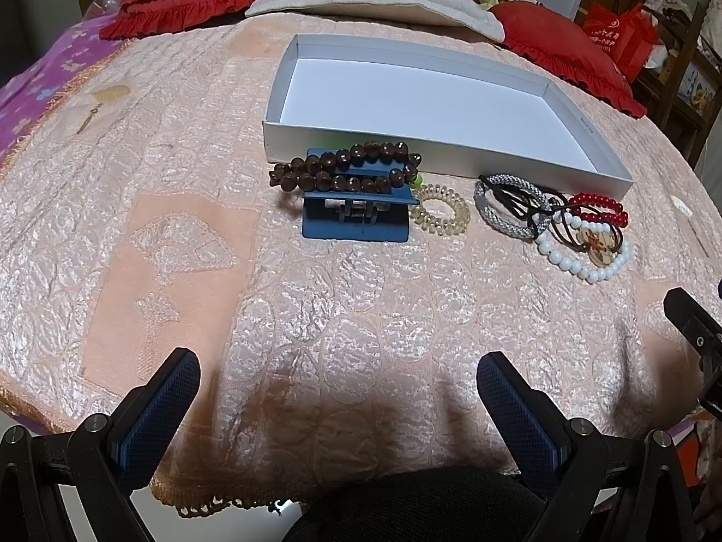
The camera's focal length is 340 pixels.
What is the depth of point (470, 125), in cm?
27.8
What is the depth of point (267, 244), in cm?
18.7
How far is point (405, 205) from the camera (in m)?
0.197
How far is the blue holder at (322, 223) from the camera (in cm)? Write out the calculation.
True size: about 6.2 cm
Opposite edges: (303, 211), (408, 213)
Apparent size = sqrt((408 - 303)^2 + (213 - 211)^2) = 105 px
Depth = focal length * true size / apparent size = 340 * 6.2 / 105 = 20.1 cm
